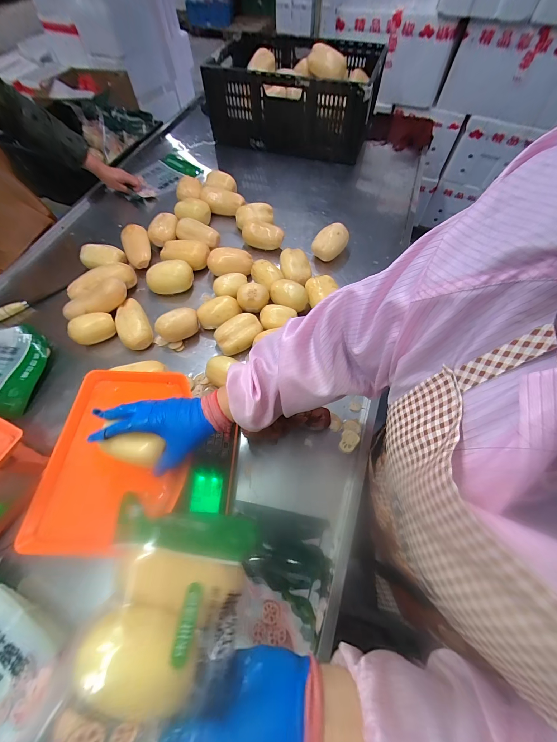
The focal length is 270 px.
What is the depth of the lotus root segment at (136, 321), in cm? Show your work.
Edges: (127, 298), (147, 348)
True size: about 13.5 cm
Size in pixels = sqrt((147 - 127)^2 + (348 - 298)^2) = 54 px
Depth = focal length * true size / size in pixels = 270 * 13.5 / 54 = 67.5 cm
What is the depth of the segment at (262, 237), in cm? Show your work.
Edges: (241, 235), (284, 235)
True size: about 12.8 cm
Size in pixels = 284 - 241 = 43 px
Depth = focal length * true size / size in pixels = 270 * 12.8 / 43 = 80.4 cm
